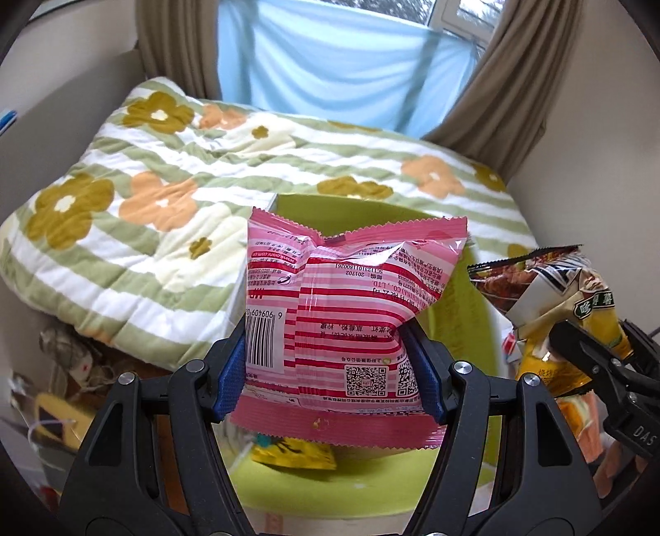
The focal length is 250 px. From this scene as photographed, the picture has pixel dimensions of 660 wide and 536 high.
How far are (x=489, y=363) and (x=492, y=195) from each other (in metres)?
1.007

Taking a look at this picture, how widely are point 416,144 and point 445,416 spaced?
1.144 metres

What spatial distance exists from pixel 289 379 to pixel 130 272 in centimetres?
59.4

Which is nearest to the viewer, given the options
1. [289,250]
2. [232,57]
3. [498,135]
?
[289,250]

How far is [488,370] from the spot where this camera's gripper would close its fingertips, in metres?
0.194

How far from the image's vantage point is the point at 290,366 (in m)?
0.081

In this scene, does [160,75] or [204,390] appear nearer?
[204,390]

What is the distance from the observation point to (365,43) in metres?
0.921

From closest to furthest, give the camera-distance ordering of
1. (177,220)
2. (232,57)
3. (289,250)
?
(289,250), (177,220), (232,57)

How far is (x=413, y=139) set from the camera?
1023 millimetres

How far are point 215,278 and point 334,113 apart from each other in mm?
1126

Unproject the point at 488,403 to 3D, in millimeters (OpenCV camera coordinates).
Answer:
(45, 43, 53)

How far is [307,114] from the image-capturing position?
1.243 m

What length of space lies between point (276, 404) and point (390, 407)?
1.86 inches

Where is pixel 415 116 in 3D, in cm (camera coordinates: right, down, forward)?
(47.7, -76.8, 122.9)

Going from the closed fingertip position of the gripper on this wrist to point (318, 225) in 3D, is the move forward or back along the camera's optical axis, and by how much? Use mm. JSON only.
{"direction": "forward", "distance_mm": 170}

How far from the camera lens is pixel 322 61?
1.010m

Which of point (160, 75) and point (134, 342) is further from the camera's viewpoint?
point (160, 75)

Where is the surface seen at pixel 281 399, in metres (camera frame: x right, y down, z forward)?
(-0.018, 0.056, 0.084)

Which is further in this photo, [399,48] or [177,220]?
[399,48]

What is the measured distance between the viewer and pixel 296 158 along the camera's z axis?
32.65 inches

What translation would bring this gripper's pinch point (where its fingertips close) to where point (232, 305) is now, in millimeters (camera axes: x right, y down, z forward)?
(-78, 8, 60)

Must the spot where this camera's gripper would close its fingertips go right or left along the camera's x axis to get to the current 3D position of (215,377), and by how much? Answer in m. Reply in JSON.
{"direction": "left", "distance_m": 0.037}

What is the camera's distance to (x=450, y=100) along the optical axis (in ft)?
3.663

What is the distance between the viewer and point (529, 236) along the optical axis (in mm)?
825

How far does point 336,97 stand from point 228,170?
2.585 ft

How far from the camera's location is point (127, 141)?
0.579m
